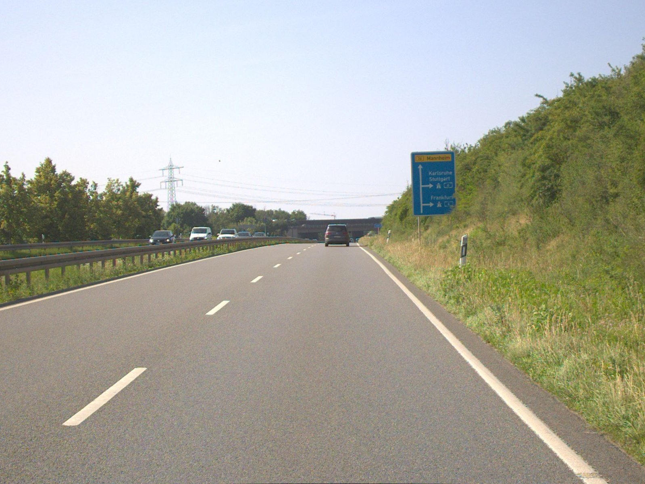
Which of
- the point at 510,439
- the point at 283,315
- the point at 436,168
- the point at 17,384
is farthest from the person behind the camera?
the point at 436,168

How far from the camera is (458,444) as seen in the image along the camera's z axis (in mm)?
9506

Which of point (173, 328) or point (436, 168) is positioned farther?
point (436, 168)

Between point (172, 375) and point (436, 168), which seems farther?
point (436, 168)

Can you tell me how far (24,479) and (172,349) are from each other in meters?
8.06

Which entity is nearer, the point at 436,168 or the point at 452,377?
the point at 452,377

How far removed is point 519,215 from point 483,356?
3822cm

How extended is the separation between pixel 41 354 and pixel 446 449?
745 centimetres

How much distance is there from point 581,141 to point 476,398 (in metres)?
28.4

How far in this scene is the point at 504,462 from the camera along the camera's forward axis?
8809 mm

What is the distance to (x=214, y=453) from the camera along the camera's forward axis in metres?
9.05

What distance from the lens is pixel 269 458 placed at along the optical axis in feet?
29.3

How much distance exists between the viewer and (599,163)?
38.4 metres

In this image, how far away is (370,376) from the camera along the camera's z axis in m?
13.7

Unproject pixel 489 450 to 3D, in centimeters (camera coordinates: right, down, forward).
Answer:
(112, 139, 931)

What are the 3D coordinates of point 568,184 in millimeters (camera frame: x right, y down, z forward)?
(7812, -1827, 43757)

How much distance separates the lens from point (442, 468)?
860 centimetres

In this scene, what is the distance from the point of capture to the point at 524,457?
355 inches

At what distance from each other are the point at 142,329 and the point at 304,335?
2.26 metres

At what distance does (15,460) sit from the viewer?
8.77 meters

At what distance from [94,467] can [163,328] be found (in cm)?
1046

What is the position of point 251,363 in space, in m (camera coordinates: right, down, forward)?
(-0.75, 1.28, 14.71)

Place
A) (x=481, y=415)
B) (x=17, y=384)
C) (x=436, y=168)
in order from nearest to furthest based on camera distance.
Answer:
(x=481, y=415) < (x=17, y=384) < (x=436, y=168)
